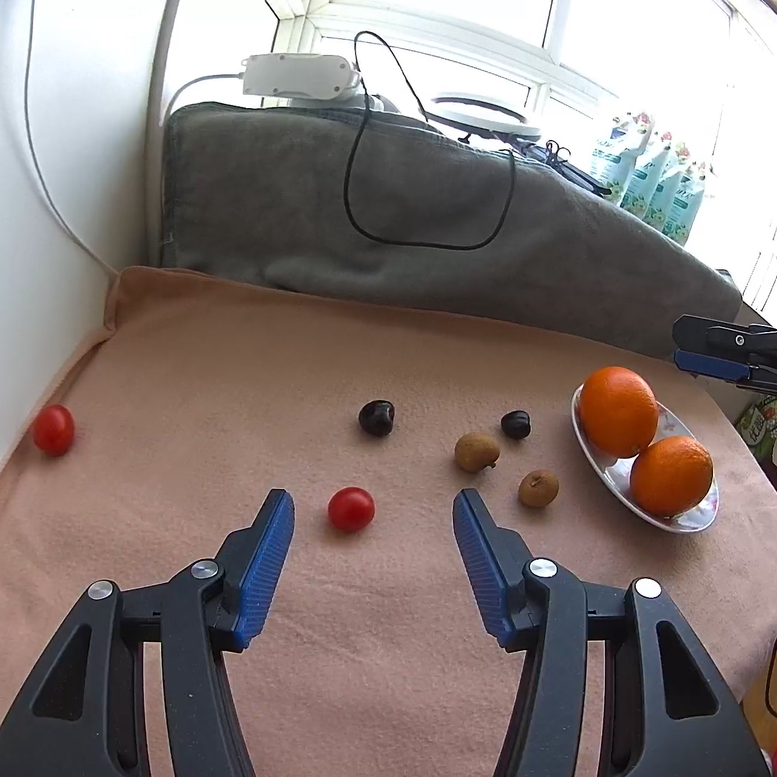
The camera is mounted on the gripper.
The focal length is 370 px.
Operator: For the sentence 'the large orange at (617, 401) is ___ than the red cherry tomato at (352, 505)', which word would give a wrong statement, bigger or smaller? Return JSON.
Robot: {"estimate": "smaller"}
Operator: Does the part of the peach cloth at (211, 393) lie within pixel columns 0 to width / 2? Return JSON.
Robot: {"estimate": "yes"}
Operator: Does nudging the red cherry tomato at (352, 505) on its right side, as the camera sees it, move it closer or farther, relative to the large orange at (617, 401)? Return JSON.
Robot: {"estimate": "farther"}
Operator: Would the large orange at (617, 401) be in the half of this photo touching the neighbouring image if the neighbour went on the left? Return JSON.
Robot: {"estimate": "no"}
